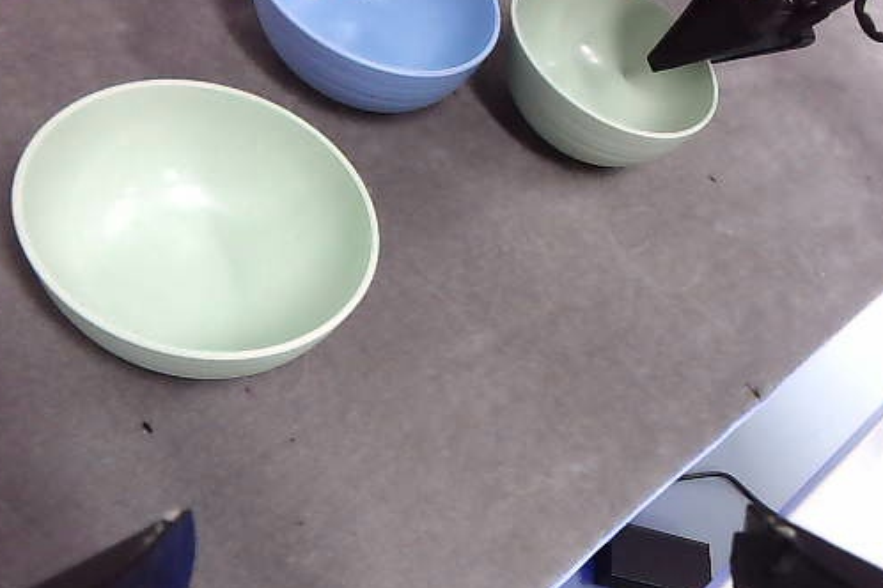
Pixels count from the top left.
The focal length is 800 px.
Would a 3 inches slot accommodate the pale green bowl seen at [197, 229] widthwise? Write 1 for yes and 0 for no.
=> 0
